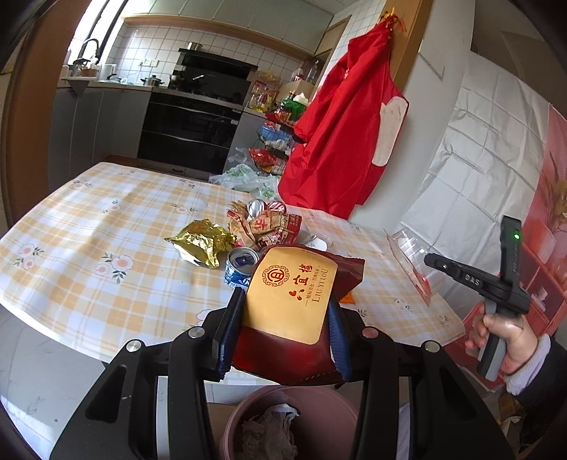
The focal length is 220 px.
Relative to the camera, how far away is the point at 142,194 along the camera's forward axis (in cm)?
46.9

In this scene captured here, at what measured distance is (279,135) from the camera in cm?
141.0

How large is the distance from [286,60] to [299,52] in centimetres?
24.8

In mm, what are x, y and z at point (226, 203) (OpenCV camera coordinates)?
(-156, -88, 599)

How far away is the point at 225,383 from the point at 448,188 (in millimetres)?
1067

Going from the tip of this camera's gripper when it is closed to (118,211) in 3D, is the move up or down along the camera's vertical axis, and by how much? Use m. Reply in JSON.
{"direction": "up", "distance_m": 0.086}

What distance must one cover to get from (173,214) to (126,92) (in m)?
1.90

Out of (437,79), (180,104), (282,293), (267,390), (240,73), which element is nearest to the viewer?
(282,293)

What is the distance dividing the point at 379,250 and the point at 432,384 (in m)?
0.76

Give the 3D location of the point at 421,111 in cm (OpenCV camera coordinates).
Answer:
(57.7, -51.1, 65.9)

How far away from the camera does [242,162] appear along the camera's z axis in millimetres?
1518

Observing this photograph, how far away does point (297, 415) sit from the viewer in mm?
365

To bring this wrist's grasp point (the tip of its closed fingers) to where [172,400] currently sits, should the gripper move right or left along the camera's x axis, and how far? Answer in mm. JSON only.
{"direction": "left", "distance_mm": 31}

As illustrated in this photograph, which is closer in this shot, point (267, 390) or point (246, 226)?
point (267, 390)

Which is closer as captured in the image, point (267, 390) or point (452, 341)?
point (267, 390)

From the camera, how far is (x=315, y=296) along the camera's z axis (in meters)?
0.11

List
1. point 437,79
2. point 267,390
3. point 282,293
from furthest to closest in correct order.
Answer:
1. point 437,79
2. point 267,390
3. point 282,293

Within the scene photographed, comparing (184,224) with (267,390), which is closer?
(267,390)

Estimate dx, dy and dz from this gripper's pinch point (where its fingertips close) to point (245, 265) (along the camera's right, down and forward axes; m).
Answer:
(-0.060, 0.014, 0.221)

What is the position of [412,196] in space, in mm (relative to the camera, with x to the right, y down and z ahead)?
(619, -182, 890)

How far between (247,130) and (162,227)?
1.70 metres

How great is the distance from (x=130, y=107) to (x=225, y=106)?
3.031 feet

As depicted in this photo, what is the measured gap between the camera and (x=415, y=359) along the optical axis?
0.06 meters

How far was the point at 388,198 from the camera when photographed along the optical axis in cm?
86.4

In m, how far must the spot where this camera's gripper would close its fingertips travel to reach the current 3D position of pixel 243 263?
0.23

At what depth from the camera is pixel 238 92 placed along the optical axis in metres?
1.98

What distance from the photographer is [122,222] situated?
0.35 meters
